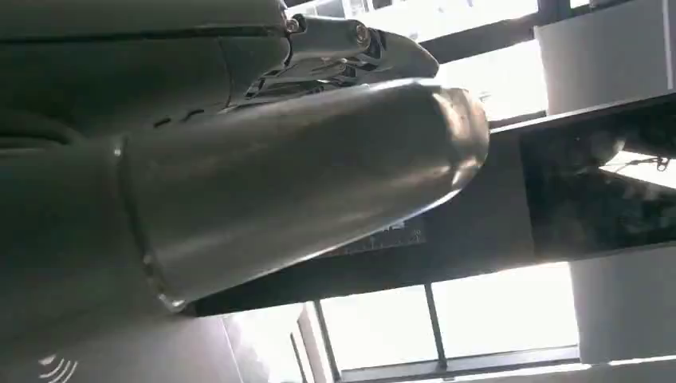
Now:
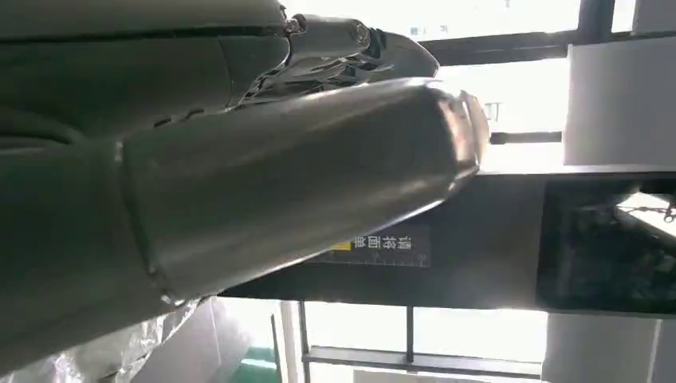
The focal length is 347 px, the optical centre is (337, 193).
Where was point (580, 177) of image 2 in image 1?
[550, 125]
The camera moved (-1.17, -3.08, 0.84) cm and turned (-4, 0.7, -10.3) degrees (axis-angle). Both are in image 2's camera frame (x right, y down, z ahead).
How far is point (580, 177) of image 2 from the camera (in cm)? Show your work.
Same point in image 1: (550, 125)
Lens distortion: small
Corrected for the turn = (550, 125) rotated by (4, -0.7, 10.3) degrees = (558, 140)
Disparity in y = 140 - 177 = -37 px
Pixels from centre = 140 - 193 = -53 px
Depth = (focal length × move down - pixels from centre × move ahead) / disparity = (347 × (-3.08) - (-53) × 0.84) / (-37) = (-1068.76 - (-44.52)) / (-37) = -1024.24 / (-37) = 27.7 cm
